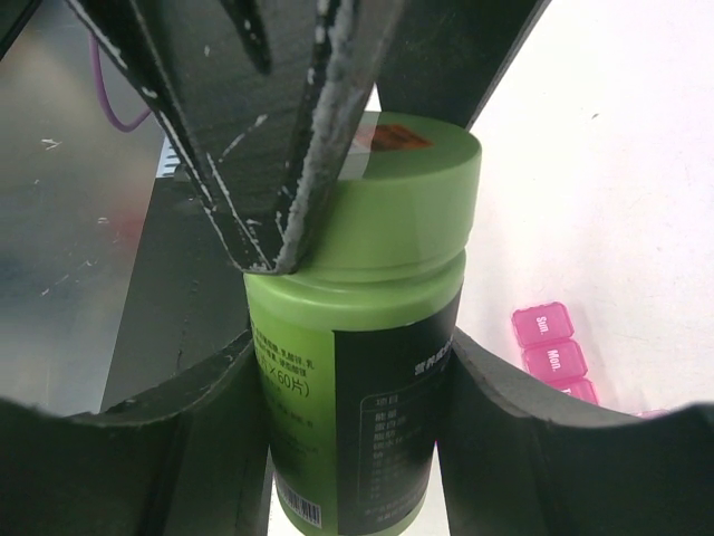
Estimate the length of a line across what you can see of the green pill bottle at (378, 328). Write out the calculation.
Physical size ≈ 4.7 cm
Edges: (249, 307), (451, 340)
Apparent size = sqrt((451 - 249)^2 + (340 - 307)^2) = 205 px
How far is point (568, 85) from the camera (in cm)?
40.8
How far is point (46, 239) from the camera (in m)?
0.457
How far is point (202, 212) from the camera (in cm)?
43.0
